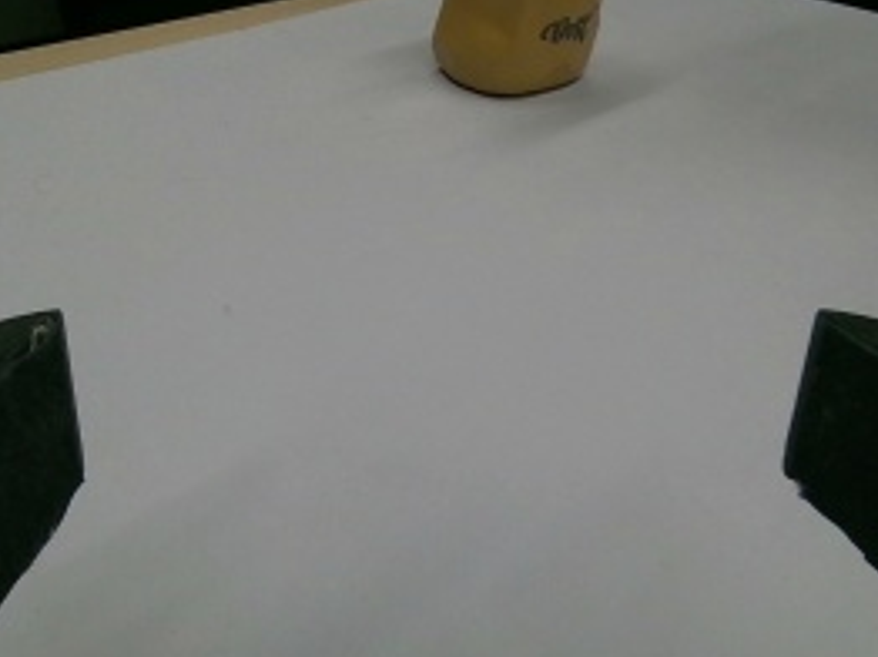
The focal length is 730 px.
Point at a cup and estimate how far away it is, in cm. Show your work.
Position in the image: (527, 15)
Endpoints: (440, 15), (598, 15)
Size in the image = 598 - 440 = 158 px
Real size ≈ 7.7 cm
Distance = focal length * real size / size in the image = 730 * 7.7 / 158 = 35.6 cm
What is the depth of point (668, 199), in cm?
29.3
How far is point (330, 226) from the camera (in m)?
0.266
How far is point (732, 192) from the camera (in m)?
0.301
